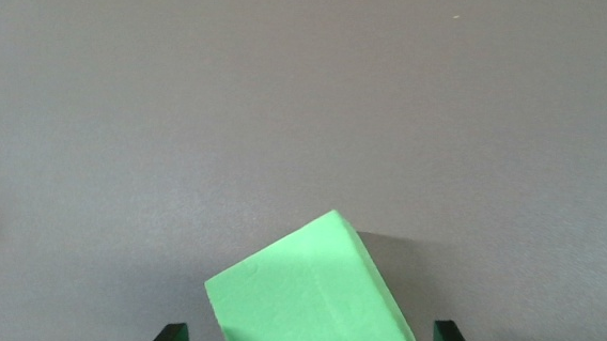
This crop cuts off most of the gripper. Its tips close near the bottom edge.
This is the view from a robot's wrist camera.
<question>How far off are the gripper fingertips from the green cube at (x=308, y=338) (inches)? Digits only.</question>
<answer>0.7</answer>
